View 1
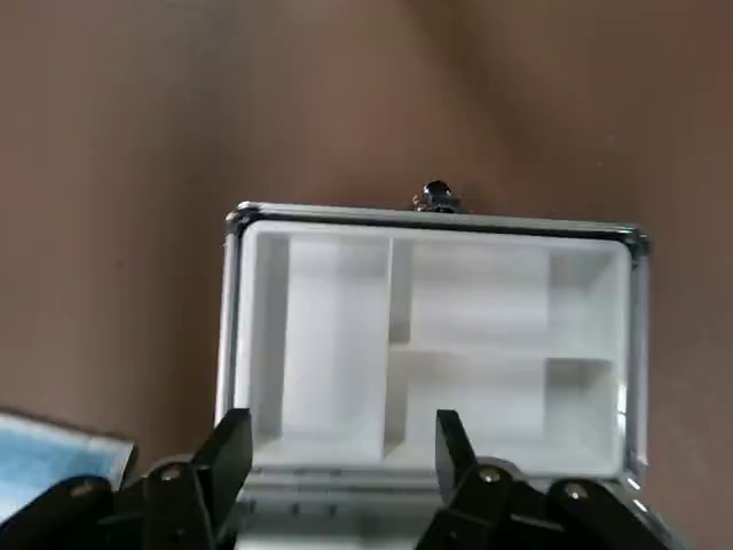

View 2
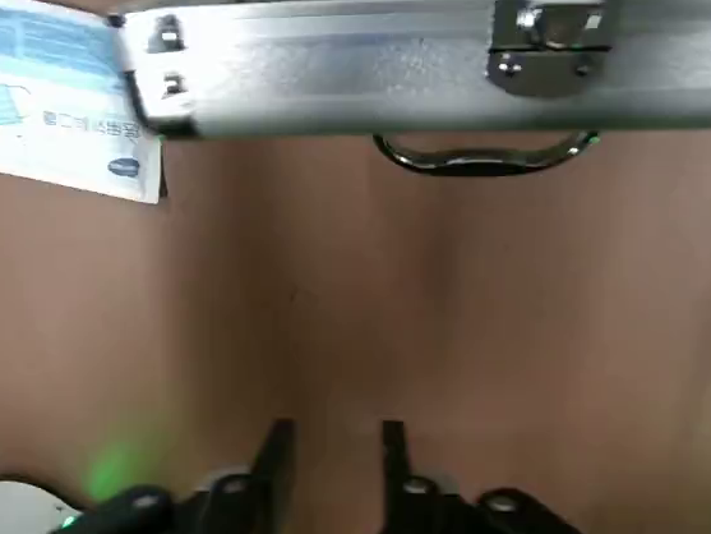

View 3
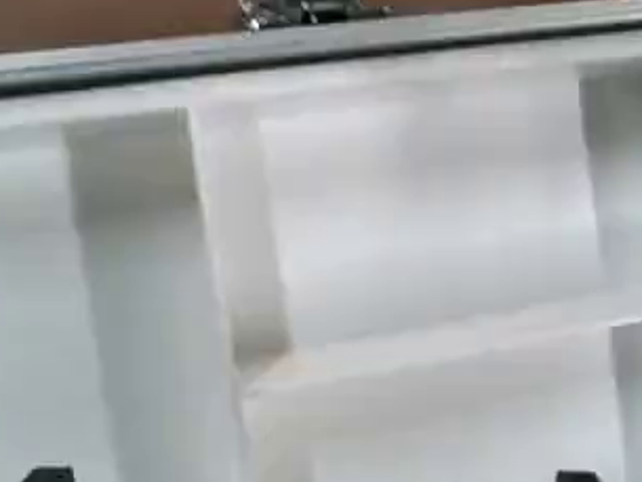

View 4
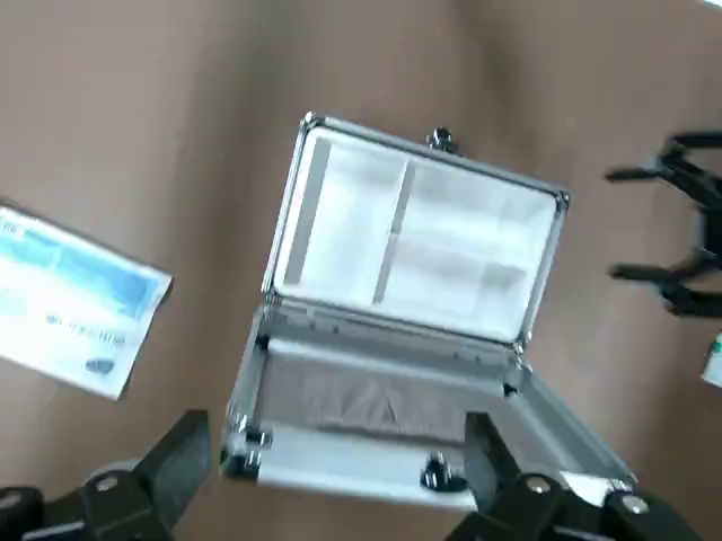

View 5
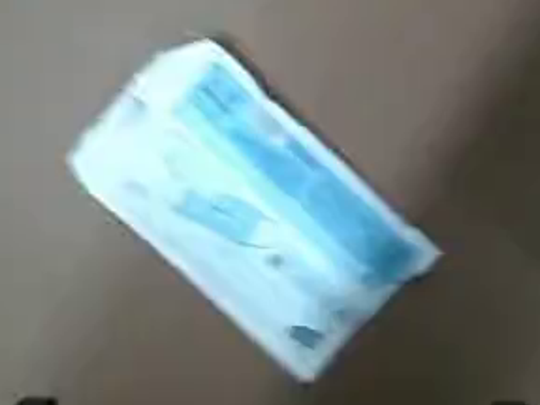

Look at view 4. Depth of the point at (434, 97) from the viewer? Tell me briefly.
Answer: It's 47.9 cm away.
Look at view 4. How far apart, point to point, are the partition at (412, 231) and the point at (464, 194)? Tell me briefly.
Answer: roughly 5.9 cm
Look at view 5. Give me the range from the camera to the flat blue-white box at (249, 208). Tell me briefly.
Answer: Close to 51.8 cm.
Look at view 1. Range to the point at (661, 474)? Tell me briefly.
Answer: It's about 37.5 cm away.
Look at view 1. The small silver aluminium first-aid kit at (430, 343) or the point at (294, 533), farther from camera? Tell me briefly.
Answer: The small silver aluminium first-aid kit at (430, 343).
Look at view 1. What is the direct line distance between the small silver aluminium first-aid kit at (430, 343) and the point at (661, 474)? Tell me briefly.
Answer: My estimate is 25.9 cm.
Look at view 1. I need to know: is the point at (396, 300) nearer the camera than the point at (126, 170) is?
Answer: yes
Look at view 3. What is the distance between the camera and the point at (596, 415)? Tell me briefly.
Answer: Close to 23.3 cm.
